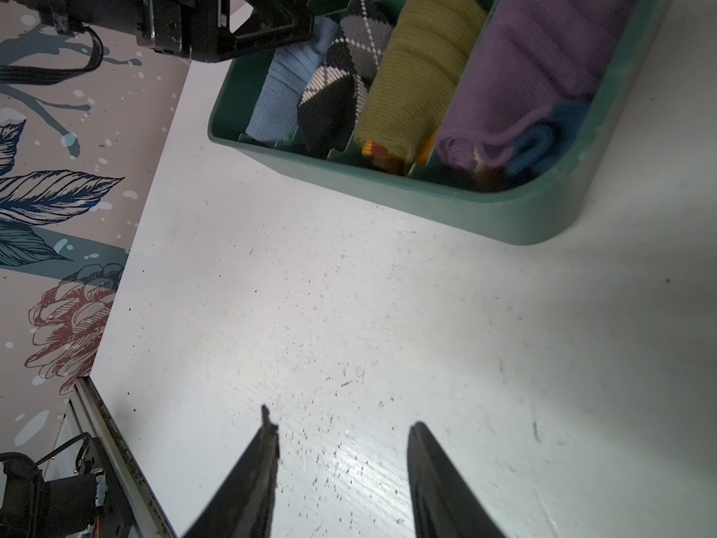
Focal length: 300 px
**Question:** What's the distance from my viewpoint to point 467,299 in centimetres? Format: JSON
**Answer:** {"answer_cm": 19.1}

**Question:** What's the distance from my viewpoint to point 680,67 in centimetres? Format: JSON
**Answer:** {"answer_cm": 15.7}

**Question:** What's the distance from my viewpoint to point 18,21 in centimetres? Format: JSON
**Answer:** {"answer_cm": 48.2}

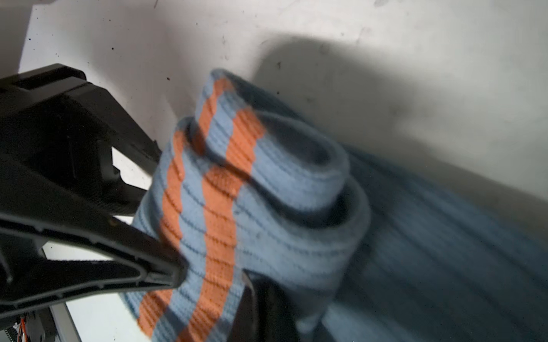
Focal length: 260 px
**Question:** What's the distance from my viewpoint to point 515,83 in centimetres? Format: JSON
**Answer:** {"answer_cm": 6.1}

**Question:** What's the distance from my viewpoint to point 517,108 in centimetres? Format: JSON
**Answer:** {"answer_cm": 6.2}

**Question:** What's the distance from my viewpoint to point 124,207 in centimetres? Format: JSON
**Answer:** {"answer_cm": 13.9}

